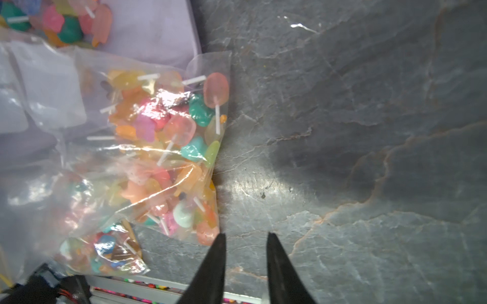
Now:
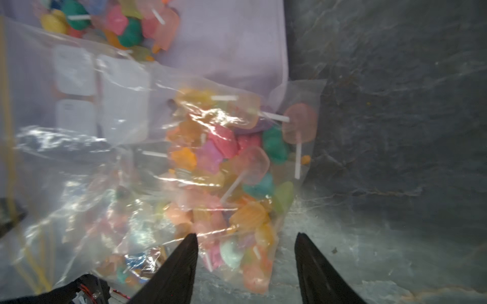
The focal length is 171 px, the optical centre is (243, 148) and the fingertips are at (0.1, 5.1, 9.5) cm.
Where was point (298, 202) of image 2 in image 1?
[231, 160]
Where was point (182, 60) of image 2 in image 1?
[120, 50]
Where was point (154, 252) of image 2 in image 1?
[123, 235]
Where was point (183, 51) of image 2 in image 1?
[119, 42]
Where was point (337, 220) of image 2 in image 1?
[260, 169]
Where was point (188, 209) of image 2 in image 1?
[136, 177]
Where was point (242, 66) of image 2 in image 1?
[169, 48]
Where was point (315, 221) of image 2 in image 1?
[245, 173]
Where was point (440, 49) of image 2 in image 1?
[302, 15]
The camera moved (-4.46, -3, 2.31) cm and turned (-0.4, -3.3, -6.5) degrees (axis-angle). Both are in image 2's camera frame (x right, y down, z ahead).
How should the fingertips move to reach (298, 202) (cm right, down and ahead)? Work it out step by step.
In image 1: (231, 160)
Lens distortion: small
Corrected for the turn = (231, 160) rotated by (0.4, 3.3, 6.5) degrees = (240, 158)
Parallax in x = 240 - 298 = -58 px
Pixels from centre = 240 - 243 = -3 px
Depth = (focal length * move right - pixels from centre * move ahead) / parallax = (171 * (-4.46) - (-3) * 2.31) / (-58) = (-762.66 - (-6.93)) / (-58) = -755.73 / (-58) = 13.0 cm
Right of the camera ~ 4.2 cm
Down from the camera ~ 3.8 cm
Offset = (right, down, depth) - fingertips = (4.2, 3.8, 13.0) - (0.1, 5.1, 9.5) = (4.1, -1.3, 3.5) cm
Between the fingers? no
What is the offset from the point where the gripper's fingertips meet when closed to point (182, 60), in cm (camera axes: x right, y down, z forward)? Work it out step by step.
In image 1: (120, 50)
Lens distortion: small
Corrected for the turn = (120, 50) rotated by (0.4, 3.3, 6.5) degrees = (145, 40)
Parallax in x = 145 - 182 = -37 px
Pixels from centre = 145 - 243 = -98 px
Depth = (focal length * move right - pixels from centre * move ahead) / parallax = (171 * (-4.46) - (-98) * 2.31) / (-37) = (-762.66 - (-226.38)) / (-37) = -536.28 / (-37) = 14.5 cm
Right of the camera ~ -5.2 cm
Down from the camera ~ -7.0 cm
Offset = (right, down, depth) - fingertips = (-5.2, -7.0, 14.5) - (0.1, 5.1, 9.5) = (-5.3, -12.1, 5.0) cm
Between the fingers? no
